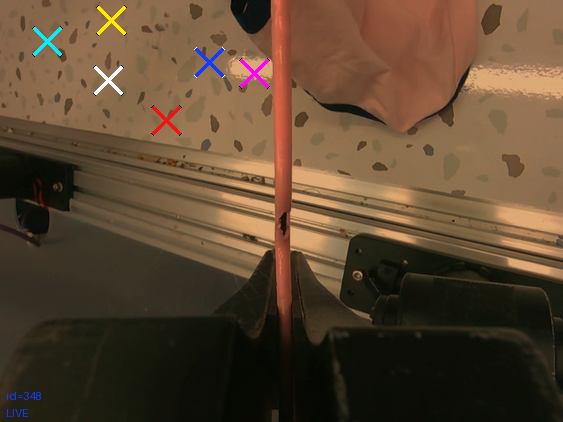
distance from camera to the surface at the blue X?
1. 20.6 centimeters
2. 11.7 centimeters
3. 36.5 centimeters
3
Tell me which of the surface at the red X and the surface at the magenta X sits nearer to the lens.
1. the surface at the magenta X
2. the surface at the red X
1
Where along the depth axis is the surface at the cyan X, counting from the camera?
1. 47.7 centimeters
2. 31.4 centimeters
1
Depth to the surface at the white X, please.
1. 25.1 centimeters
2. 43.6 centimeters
2
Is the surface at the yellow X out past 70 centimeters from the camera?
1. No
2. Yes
1
